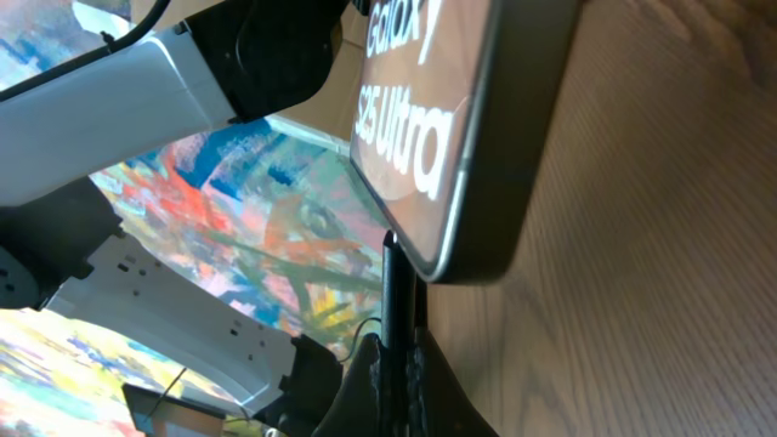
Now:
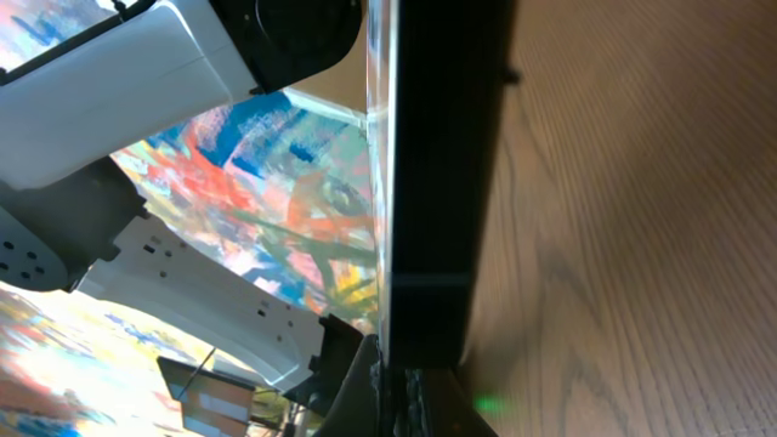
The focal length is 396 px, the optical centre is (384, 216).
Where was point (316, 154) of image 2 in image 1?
[294, 178]
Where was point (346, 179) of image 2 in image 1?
[324, 202]
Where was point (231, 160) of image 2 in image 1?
[209, 182]
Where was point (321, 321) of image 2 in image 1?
[293, 341]
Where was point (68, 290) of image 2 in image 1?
[37, 308]
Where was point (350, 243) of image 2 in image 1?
[327, 266]
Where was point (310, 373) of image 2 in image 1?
[280, 393]
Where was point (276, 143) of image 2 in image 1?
[254, 166]
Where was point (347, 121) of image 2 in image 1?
[326, 147]
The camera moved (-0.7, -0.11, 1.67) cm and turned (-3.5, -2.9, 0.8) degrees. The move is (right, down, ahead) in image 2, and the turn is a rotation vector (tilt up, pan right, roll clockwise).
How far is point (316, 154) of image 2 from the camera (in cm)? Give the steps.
Match in image 1: (294, 178)
Lens distortion: small
Corrected for the turn = (294, 178) rotated by (3.5, 2.9, -0.8) degrees = (314, 155)
Shift in x = 314 - 316 = -2 px, too small to triangulate
Depth by eye ~ 90.7 cm
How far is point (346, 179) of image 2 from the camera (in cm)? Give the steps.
Match in image 1: (324, 202)
Lens distortion: small
Corrected for the turn = (324, 202) rotated by (3.5, 2.9, -0.8) degrees = (344, 179)
Shift in x = 344 - 346 = -2 px, too small to triangulate
Depth by eye ~ 94.8 cm
